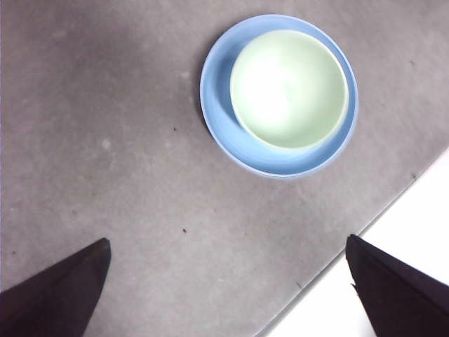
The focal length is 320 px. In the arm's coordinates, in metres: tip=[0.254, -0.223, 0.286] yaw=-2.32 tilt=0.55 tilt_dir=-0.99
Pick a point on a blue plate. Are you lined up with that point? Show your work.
Blue plate: pixel (264, 159)
Going straight down, the gripper lands at: (198, 230)
Offset right in the picture ≈ 0.080 m
Offset up in the picture ≈ 0.087 m
Picture right, in the arm's axes = (cos(yaw), sin(yaw)) = (cos(-2.32), sin(-2.32)) = (-0.681, -0.732)
Picture up, in the arm's axes = (-sin(yaw), cos(yaw)) = (0.732, -0.681)
Move = offset right * picture right + offset up * picture up = 0.080 * (-0.681, -0.732) + 0.087 * (0.732, -0.681) = (0.009, -0.118) m
Goal = tip + move = (0.254, -0.223) + (0.009, -0.118) = (0.263, -0.341) m
Length of the move = sqrt(0.009^2 + (-0.118)^2) = 0.118 m
Lined up (within 0.02 m)? 0.118 >= 0.02, so no
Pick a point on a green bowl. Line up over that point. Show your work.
Green bowl: pixel (289, 88)
Going straight down, the gripper lands at: (198, 230)
Offset right in the picture ≈ 0.113 m
Offset up in the picture ≈ 0.180 m
Picture right, in the arm's axes = (cos(yaw), sin(yaw)) = (cos(-2.32), sin(-2.32)) = (-0.681, -0.732)
Picture up, in the arm's axes = (-sin(yaw), cos(yaw)) = (0.732, -0.681)
Move = offset right * picture right + offset up * picture up = 0.113 * (-0.681, -0.732) + 0.180 * (0.732, -0.681) = (0.055, -0.205) m
Goal = tip + move = (0.254, -0.223) + (0.055, -0.205) = (0.309, -0.428) m
Length of the move = sqrt(0.055^2 + (-0.205)^2) = 0.212 m
Lined up to begin with (within 0.02 m)? 0.212 >= 0.02, so no
